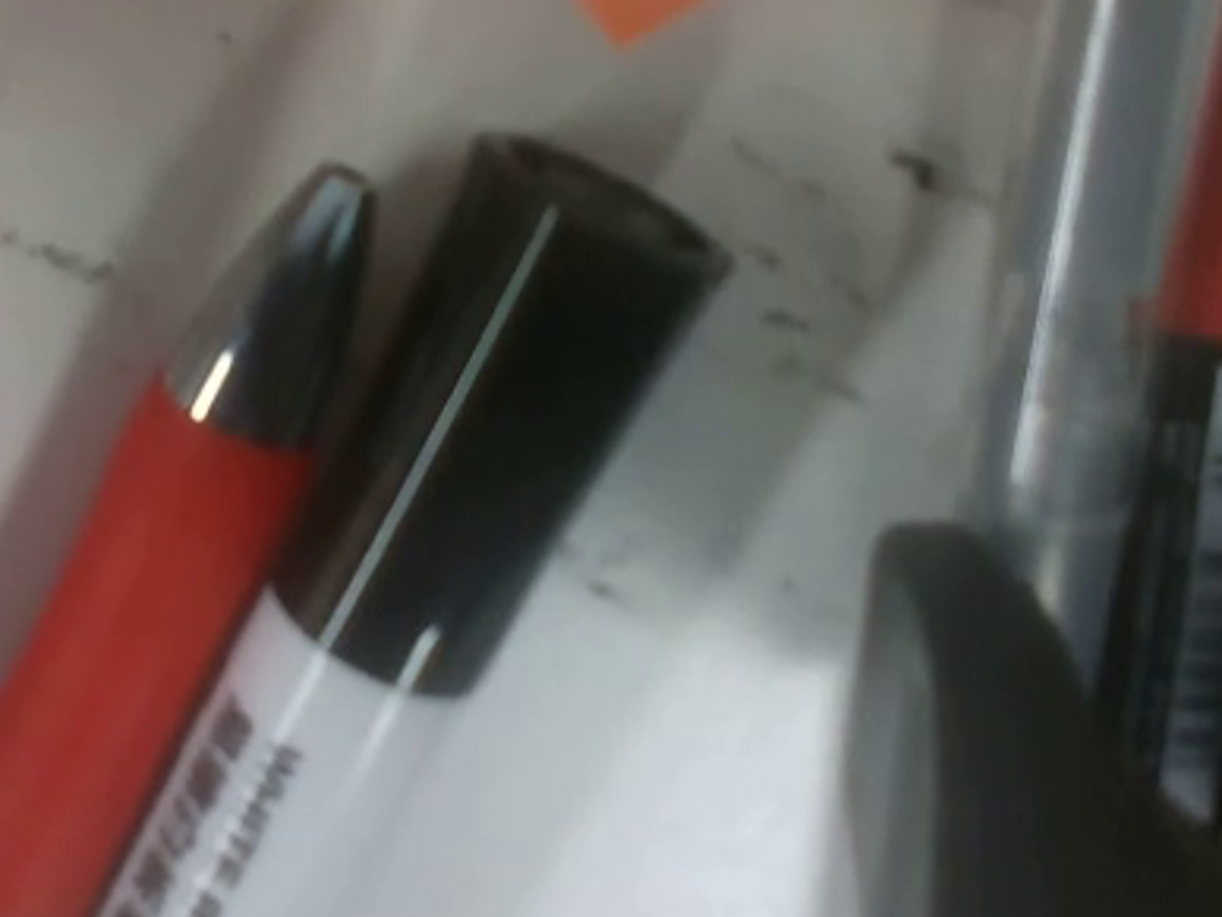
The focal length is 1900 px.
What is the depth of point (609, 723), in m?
0.131
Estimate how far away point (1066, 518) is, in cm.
10.9
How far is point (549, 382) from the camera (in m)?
0.109
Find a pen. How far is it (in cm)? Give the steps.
Position in the image: (209, 464)
Endpoints: (57, 583), (216, 660)
Apparent span = √((216 - 57)² + (660 - 583)²) = 177 px
Real span ≈ 1.1 cm
Depth = focal length × real span / apparent span = 1900 × 1.1 / 177 = 11.8 cm
